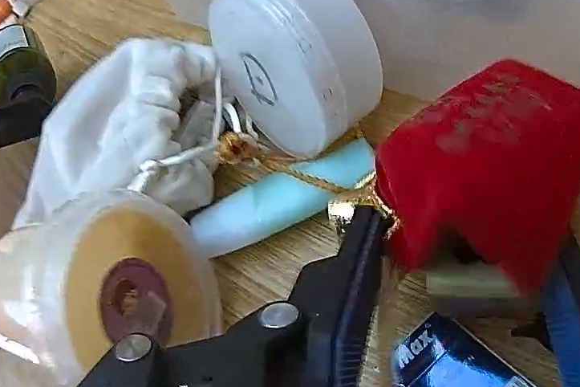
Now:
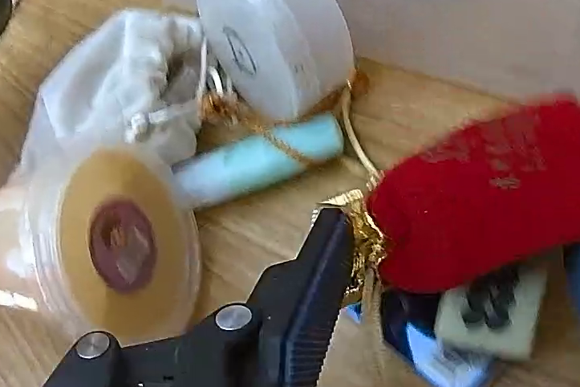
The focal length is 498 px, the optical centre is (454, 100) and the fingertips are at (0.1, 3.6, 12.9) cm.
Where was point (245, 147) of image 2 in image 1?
[268, 185]
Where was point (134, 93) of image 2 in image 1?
[143, 135]
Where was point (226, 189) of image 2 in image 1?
[247, 233]
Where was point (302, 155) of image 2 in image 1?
[332, 185]
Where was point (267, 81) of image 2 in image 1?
[291, 111]
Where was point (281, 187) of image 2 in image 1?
[306, 231]
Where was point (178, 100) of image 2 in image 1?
[192, 141]
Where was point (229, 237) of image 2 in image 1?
[250, 288]
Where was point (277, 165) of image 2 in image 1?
[302, 202]
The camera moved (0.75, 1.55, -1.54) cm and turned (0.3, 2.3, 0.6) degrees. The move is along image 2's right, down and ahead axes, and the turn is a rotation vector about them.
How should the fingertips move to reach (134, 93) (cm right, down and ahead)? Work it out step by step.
Same point in image 1: (143, 135)
Lens distortion: too large to triangulate
Depth: about 15.3 cm
Right of the camera: about -11.6 cm
Down from the camera: about -0.2 cm
Offset = (right, down, depth) - fingertips = (-11.6, -0.2, 15.3) - (0.1, 3.6, 12.9) = (-11.7, -3.8, 2.4) cm
Is that point where the fingertips would close? no
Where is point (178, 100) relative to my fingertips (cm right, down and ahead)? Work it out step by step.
Same point in image 1: (192, 141)
Lens distortion: too large to triangulate
Depth: about 17.1 cm
Right of the camera: about -10.7 cm
Down from the camera: about 0.0 cm
Offset = (right, down, depth) - fingertips = (-10.7, 0.0, 17.1) - (0.1, 3.6, 12.9) = (-10.8, -3.6, 4.2) cm
Is that point where the fingertips would close? no
